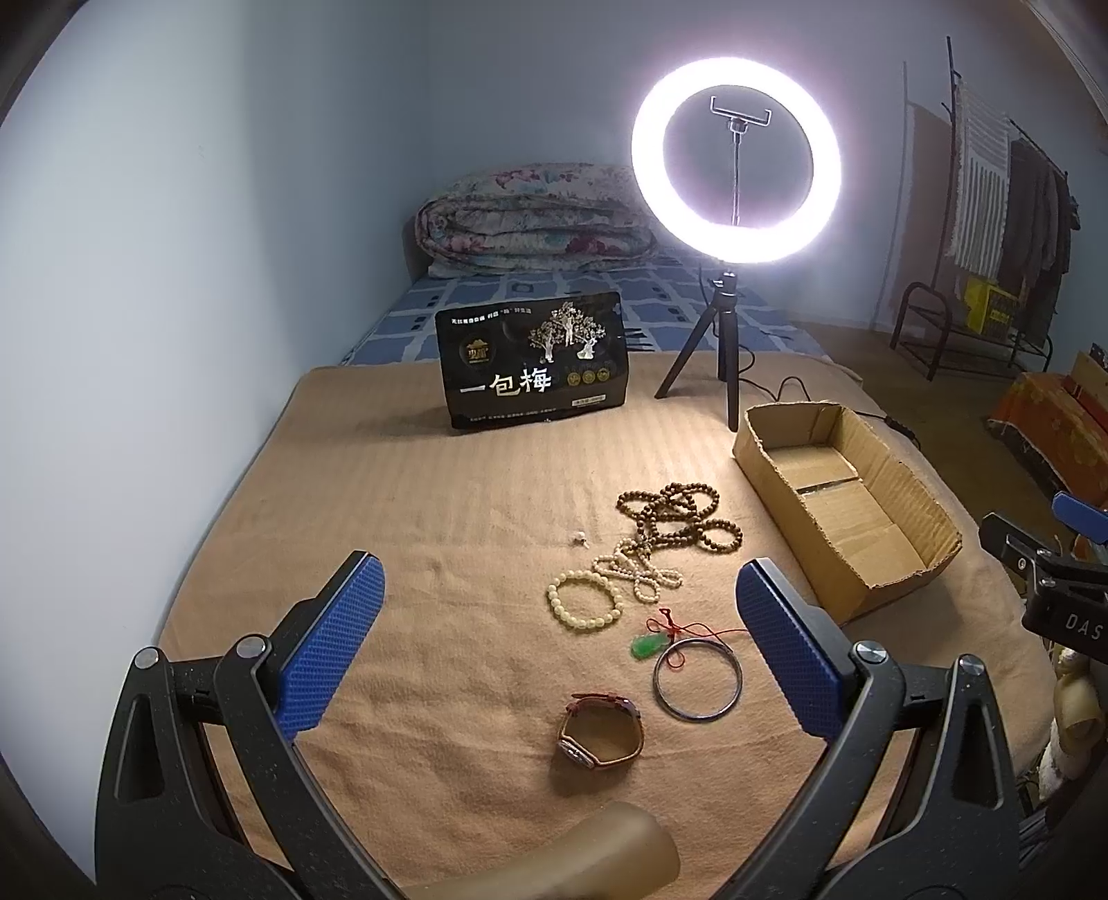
Pretend the robot grabs the cardboard box @ (863,526) and brings it to the black snack bag @ (517,361). Does the gripper carry it left or right in the frame? left
To be at the cardboard box @ (863,526), must the brown watch @ (602,726) go farther from the camera or closer to it? farther
If the brown watch @ (602,726) stays put, which way does the cardboard box @ (863,526) go to reach it, right or left? left
Looking at the frame, which way is the black snack bag @ (517,361) from the cardboard box @ (863,526), up or down? up
